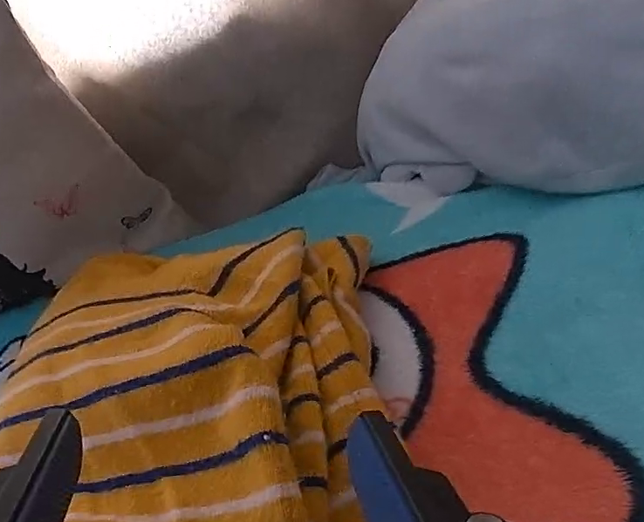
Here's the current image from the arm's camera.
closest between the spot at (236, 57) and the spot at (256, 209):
The spot at (236, 57).
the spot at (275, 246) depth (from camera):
30.2 centimetres.
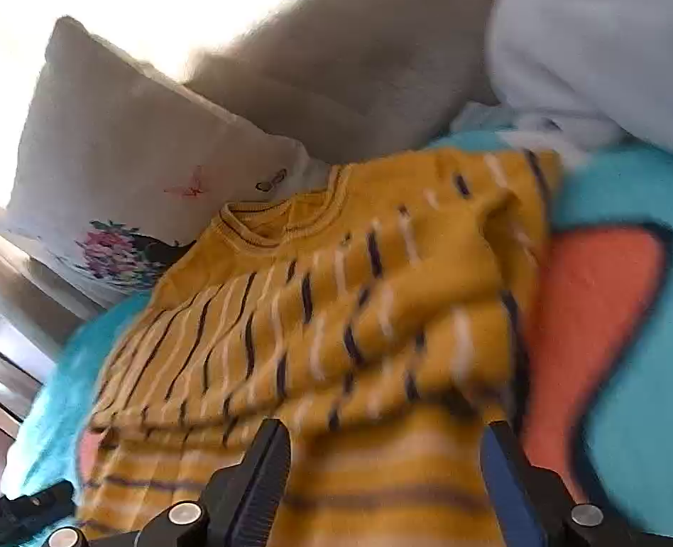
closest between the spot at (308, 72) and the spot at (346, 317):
The spot at (346, 317).
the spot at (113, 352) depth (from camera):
40.8 centimetres.
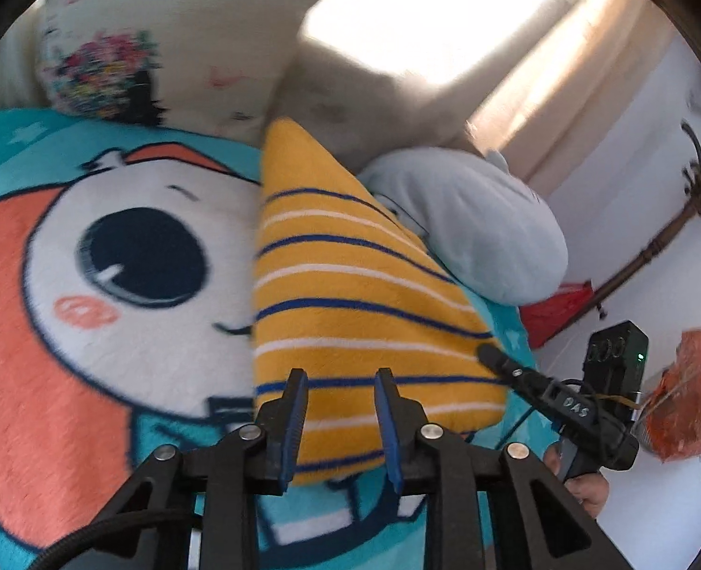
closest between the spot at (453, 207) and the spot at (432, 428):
The spot at (432, 428).
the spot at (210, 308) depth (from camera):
17.5 centimetres.
